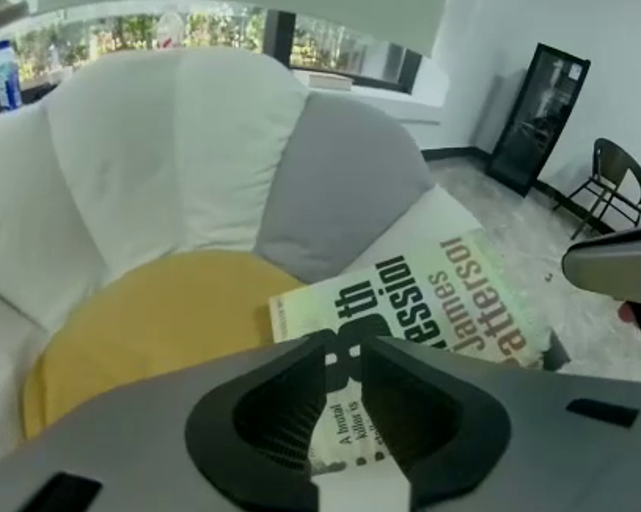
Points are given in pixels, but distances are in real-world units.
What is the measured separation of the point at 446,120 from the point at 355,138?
1.39 meters

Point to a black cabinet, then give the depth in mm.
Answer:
(544, 112), 1012 mm

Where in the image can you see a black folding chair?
(615, 186)

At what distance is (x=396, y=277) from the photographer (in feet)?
0.76

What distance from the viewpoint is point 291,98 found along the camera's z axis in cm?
34.3

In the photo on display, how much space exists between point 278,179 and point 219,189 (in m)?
0.09

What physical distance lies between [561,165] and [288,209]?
2379 millimetres

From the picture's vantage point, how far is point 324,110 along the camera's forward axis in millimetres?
347

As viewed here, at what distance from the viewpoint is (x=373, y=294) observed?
0.23 meters

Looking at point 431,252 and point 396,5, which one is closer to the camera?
point 431,252

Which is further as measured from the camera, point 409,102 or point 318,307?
point 409,102

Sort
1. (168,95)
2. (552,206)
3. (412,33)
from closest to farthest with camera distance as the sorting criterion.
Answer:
(168,95) < (412,33) < (552,206)

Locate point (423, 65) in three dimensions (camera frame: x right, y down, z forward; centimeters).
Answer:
(61.5, -115.5, 107.7)

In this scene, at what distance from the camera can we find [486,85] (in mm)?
1261

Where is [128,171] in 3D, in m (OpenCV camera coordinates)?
(-0.287, -0.113, 0.287)

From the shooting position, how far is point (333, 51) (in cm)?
94.0

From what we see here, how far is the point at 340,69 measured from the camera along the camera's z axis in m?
0.99

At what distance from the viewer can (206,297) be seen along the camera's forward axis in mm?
286

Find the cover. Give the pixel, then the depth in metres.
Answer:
(426, 288), 0.220 metres

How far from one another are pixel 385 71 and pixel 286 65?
35.07 inches
